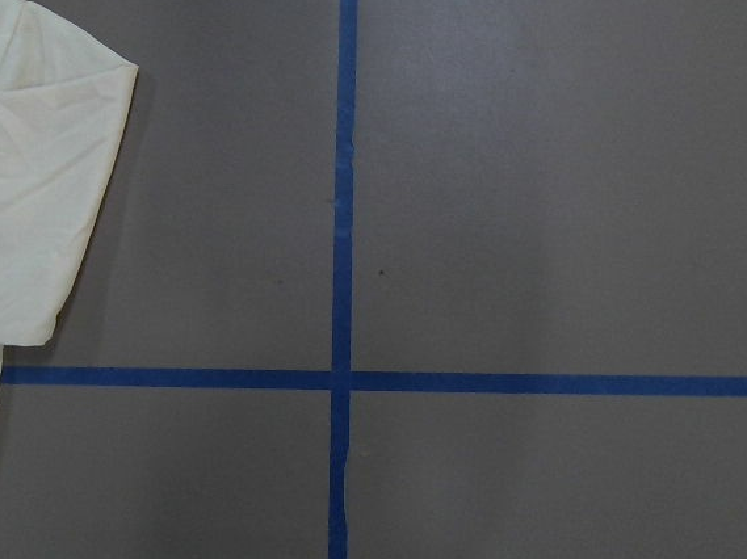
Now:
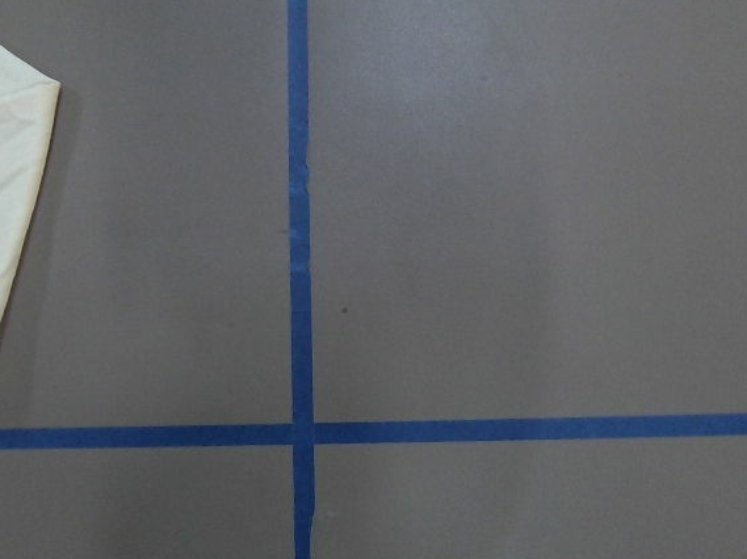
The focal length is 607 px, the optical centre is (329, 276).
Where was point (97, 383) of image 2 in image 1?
[160, 330]
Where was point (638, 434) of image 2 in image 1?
[645, 393]
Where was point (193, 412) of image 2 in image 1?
[243, 358]
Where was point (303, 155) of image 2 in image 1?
[349, 134]
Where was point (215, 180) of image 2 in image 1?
[270, 154]
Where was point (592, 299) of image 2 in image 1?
[606, 270]
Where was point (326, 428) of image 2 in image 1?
[360, 376]
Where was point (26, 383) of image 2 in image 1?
[97, 327]
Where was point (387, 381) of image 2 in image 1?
[418, 336]
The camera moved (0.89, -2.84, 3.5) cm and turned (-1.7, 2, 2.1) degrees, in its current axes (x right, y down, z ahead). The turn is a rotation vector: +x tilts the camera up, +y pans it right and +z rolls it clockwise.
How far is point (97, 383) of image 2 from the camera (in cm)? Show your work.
In image 1: (160, 330)
Lens distortion: small
Corrected for the turn = (160, 330) rotated by (1.7, -2, -2.1) degrees = (139, 319)
Parallax in y = 319 − 383 = -64 px
Pixels from centre = 319 − 276 = 43 px
Depth = (focal length × move down − pixels from centre × move ahead) / parallax = (607 × (-2.84) − 43 × 3.5) / (-64) = (-1723.88 − 150.5) / (-64) = -1874.38 / (-64) = 29.3 cm
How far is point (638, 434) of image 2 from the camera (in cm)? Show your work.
In image 1: (645, 393)
Lens distortion: small
Corrected for the turn = (645, 393) rotated by (1.7, -2, -2.1) degrees = (621, 362)
Parallax in y = 362 − 434 = -72 px
Pixels from centre = 362 − 276 = 86 px
Depth = (focal length × move down − pixels from centre × move ahead) / parallax = (607 × (-2.84) − 86 × 3.5) / (-72) = (-1723.88 − 301) / (-72) = -2024.88 / (-72) = 28.1 cm
